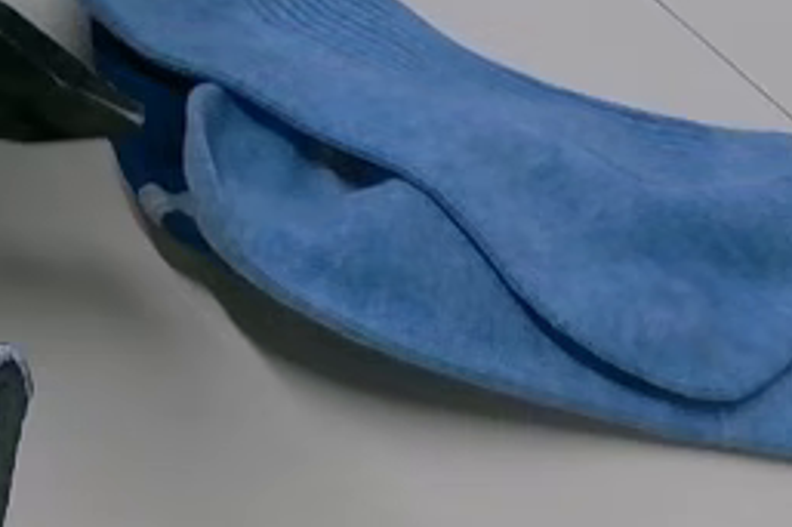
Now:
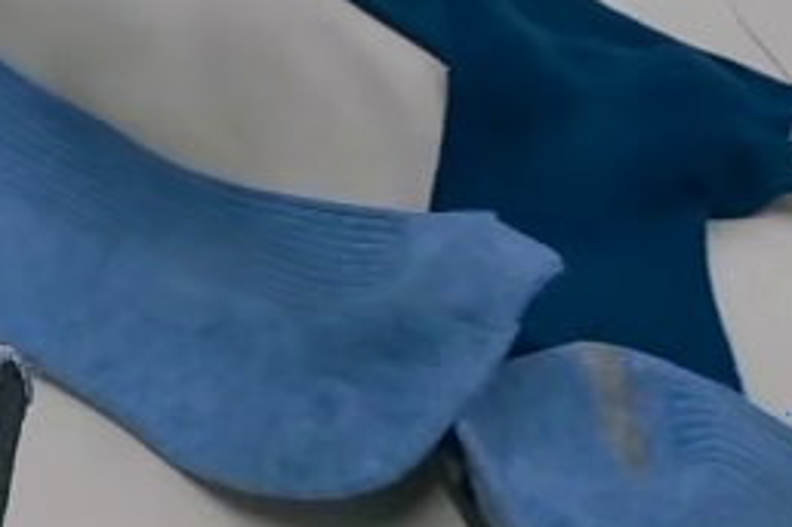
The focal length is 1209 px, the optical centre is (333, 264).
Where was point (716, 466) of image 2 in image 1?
[418, 169]
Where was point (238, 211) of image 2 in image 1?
out of view
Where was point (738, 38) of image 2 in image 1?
out of view
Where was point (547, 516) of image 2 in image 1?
[256, 241]
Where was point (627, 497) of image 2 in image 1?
[333, 210]
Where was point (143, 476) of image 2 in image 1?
out of view
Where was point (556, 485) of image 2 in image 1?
[261, 212]
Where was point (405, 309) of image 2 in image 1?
hidden
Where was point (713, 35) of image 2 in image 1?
out of view
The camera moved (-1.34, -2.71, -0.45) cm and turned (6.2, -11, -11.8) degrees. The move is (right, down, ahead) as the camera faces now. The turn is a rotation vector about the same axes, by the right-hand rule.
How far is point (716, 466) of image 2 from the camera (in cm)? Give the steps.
In image 1: (418, 169)
Lens distortion: small
Without the rotation = (418, 169) rotated by (-6.2, 11, 11.8) degrees = (660, 343)
Parallax in y = 343 − 466 = -123 px
Pixels from centre = 343 − 264 = 79 px
Depth = (focal length × move down − pixels from centre × move ahead) ÷ parallax = (1209 × (-2.71) − 79 × (-0.45)) ÷ (-123) = (-3276.39 − (-35.55)) ÷ (-123) = -3240.84 ÷ (-123) = 26.3 cm
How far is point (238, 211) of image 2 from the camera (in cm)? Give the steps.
In image 1: out of view, so can't triangulate
Depth by eye ≈ 30.5 cm
